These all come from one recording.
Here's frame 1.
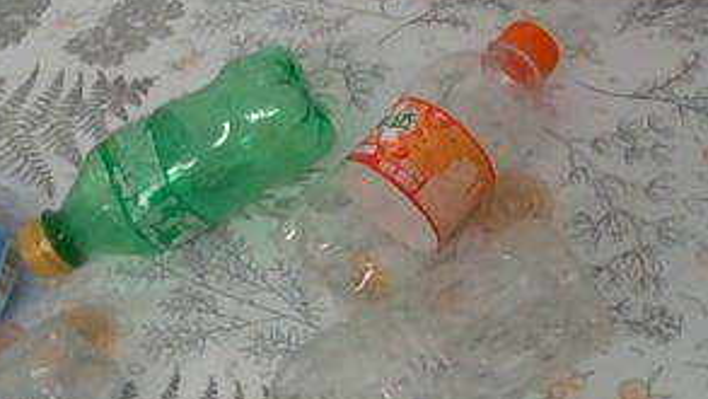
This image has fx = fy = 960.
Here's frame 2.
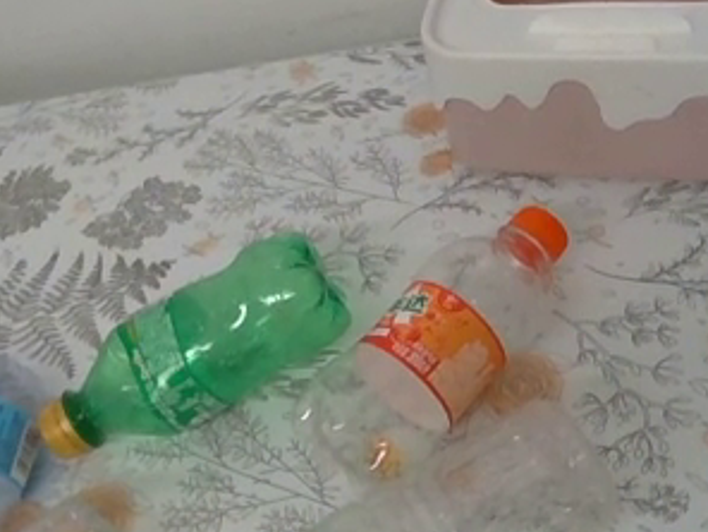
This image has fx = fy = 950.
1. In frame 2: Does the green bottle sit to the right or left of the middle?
left
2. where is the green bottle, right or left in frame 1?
left
